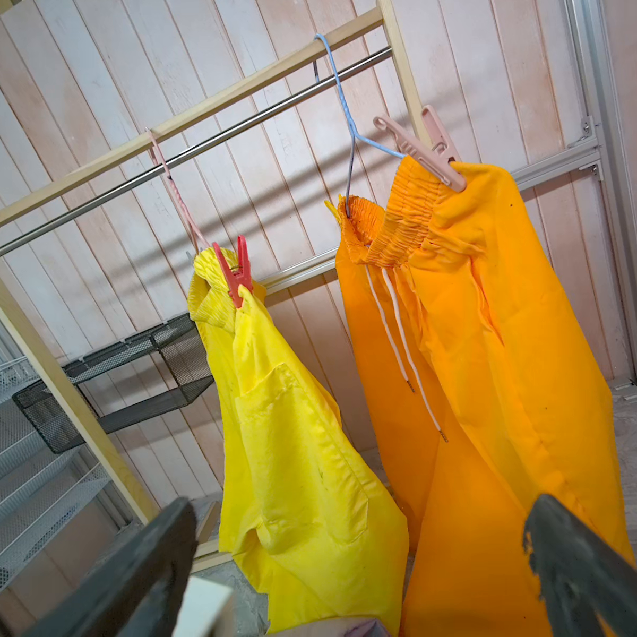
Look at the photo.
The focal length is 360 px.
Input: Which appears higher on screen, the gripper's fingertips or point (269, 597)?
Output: The gripper's fingertips.
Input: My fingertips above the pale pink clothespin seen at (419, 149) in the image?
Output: No.
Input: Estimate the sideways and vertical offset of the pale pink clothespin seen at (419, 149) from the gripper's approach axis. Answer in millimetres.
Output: 36 millimetres right, then 72 millimetres up.
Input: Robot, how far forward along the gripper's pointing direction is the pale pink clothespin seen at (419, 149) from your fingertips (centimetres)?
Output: Around 21.2 centimetres.
